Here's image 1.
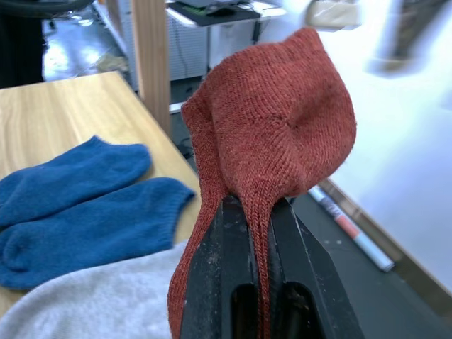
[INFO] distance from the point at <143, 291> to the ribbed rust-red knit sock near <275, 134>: 0.201 metres
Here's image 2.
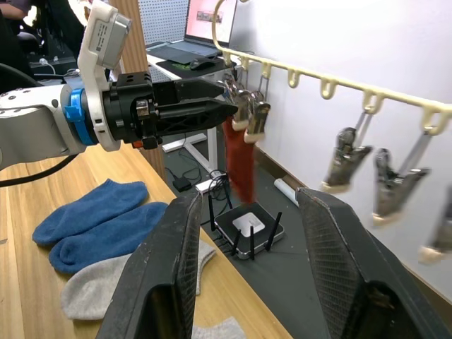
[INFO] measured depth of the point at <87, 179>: 0.552 metres
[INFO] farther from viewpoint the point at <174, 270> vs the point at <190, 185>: the point at <190, 185>
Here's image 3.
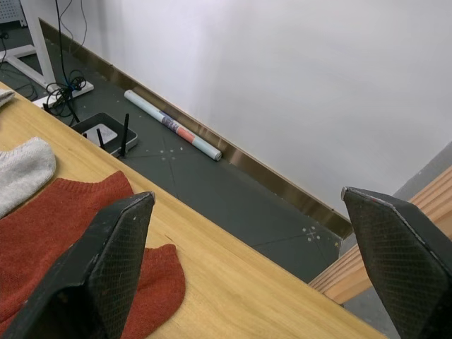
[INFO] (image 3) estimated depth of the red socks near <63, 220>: 0.287 metres
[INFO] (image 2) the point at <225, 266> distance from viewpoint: 0.390 metres
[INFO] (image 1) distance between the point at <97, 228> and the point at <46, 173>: 0.102 metres
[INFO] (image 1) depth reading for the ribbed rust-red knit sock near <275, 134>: 0.088 metres
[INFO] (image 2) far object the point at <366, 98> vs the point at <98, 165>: the point at <98, 165>
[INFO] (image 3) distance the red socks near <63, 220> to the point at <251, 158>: 0.959 metres
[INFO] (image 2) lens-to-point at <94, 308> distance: 0.345 metres
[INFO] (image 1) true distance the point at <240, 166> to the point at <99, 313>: 0.198 metres
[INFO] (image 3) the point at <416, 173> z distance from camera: 0.788 metres
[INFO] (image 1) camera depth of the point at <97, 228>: 0.261 metres
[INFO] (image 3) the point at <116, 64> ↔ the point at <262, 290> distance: 1.390 metres
